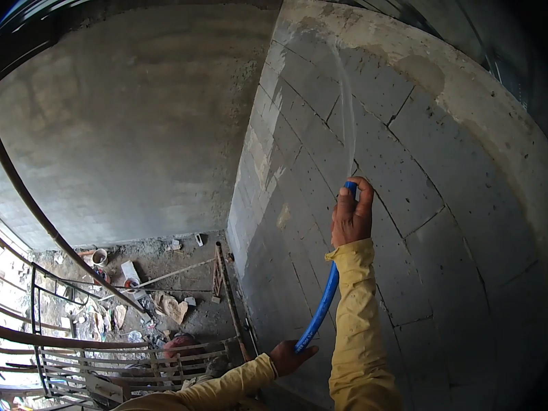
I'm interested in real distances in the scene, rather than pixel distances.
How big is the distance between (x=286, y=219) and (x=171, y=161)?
129.7 cm

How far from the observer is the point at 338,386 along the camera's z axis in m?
0.24

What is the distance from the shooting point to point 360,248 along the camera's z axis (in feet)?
0.99

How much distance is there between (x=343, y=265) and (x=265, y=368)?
0.877 ft

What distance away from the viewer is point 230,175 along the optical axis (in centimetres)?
229.7

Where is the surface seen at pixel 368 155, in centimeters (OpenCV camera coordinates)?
(34.8, -18.5, 69.9)

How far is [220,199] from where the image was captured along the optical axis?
2.55 meters

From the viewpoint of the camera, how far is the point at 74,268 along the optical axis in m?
2.06

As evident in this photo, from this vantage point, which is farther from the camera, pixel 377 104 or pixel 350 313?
pixel 377 104

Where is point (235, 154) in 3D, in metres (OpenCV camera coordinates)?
(-0.390, -0.521, 2.083)

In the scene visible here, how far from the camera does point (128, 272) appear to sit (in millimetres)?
2257

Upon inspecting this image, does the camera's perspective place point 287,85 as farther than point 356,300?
Yes

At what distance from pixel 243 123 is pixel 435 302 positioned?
186.1 cm

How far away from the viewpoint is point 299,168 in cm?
114.0

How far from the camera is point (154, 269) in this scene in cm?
258.3

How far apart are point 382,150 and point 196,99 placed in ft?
4.74

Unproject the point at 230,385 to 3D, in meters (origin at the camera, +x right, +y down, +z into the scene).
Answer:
(-0.080, 0.360, 0.298)

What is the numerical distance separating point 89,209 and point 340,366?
284.3cm

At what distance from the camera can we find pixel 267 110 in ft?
4.67

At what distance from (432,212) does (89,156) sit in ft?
8.13

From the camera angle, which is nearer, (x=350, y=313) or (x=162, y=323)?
(x=350, y=313)

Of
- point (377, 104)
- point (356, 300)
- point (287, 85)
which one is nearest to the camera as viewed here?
point (356, 300)

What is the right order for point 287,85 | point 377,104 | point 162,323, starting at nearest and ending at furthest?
1. point 377,104
2. point 287,85
3. point 162,323
